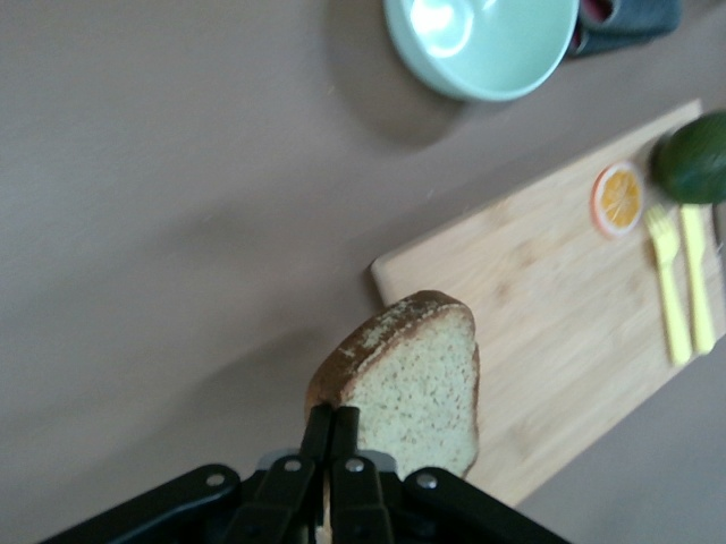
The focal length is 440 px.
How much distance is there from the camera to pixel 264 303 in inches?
10.51

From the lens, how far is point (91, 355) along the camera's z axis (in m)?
0.23

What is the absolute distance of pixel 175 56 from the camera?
0.23 metres

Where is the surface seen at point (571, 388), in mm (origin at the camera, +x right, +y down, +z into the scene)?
(173, 96, 367)

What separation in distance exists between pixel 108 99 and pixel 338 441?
0.21 m

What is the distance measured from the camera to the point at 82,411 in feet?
0.77

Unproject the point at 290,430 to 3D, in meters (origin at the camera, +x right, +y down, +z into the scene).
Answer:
(-0.049, 0.101, 0.284)

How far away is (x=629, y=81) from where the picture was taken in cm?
36.1

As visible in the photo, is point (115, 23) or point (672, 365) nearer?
point (115, 23)

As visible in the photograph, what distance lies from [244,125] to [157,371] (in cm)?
14.9

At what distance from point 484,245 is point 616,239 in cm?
13.4

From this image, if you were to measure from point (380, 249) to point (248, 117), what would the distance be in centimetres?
11.4

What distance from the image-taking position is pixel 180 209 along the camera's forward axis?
0.24 meters

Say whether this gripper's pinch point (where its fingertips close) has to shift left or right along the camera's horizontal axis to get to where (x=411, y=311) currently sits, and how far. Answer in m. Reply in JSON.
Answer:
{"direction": "right", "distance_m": 0.030}

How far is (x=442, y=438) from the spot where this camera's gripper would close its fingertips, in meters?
0.06

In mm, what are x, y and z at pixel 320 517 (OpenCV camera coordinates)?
(-13, 71, 128)

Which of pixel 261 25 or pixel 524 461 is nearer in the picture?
pixel 261 25

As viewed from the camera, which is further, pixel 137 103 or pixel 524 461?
pixel 524 461

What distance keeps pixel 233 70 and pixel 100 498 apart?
9.90 inches

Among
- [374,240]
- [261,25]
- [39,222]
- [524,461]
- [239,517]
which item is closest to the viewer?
[239,517]

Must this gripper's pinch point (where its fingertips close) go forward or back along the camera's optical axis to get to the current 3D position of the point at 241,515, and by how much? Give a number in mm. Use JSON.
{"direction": "back", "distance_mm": 72}

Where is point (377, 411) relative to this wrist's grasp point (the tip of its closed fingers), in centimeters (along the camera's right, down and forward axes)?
(1.5, -0.5, 0.9)

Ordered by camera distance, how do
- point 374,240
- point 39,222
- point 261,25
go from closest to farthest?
point 39,222, point 261,25, point 374,240

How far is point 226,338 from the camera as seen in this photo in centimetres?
26.1

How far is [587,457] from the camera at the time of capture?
0.40 metres

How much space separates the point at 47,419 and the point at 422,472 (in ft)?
0.72

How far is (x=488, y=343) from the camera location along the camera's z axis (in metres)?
0.32
